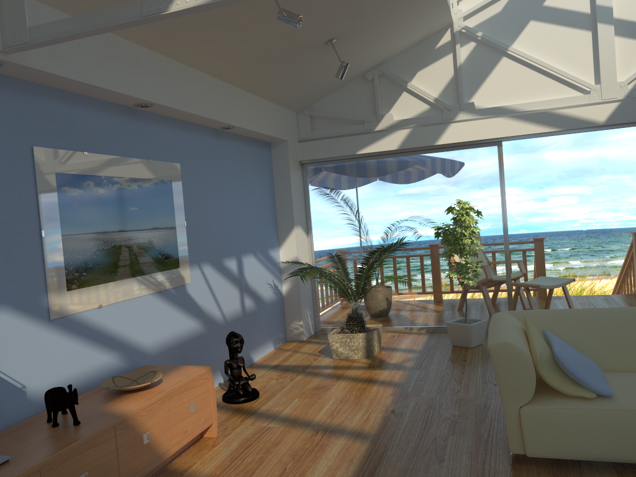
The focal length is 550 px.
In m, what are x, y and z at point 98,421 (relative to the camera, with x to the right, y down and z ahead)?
(-1.05, 0.88, 2.64)

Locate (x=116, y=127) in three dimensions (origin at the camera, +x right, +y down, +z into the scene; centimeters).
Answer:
(-132, -73, 361)

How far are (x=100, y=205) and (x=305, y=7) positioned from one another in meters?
2.06

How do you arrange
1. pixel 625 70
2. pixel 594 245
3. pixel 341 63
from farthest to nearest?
1. pixel 594 245
2. pixel 625 70
3. pixel 341 63

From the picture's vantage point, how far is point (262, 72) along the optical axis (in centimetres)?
483

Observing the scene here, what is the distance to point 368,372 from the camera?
4.66 metres

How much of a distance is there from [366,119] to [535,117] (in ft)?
5.67

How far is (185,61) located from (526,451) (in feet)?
11.0

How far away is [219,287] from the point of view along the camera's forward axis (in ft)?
15.6

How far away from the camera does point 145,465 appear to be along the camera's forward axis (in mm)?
2836

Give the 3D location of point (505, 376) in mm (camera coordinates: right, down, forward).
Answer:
(950, 698, 2784)

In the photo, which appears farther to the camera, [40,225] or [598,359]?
[598,359]

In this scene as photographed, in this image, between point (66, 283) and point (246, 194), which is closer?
point (66, 283)

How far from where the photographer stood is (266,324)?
5642mm

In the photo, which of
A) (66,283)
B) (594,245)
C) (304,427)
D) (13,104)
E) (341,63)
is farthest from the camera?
(594,245)

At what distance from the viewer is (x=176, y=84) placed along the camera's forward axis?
396cm

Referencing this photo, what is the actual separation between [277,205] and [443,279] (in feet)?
6.47

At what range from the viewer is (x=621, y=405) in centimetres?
262

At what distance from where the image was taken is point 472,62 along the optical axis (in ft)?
18.7

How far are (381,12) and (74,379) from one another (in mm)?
3700

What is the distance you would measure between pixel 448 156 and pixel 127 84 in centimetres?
355

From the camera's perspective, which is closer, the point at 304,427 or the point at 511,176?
the point at 304,427

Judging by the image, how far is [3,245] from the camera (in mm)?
2737
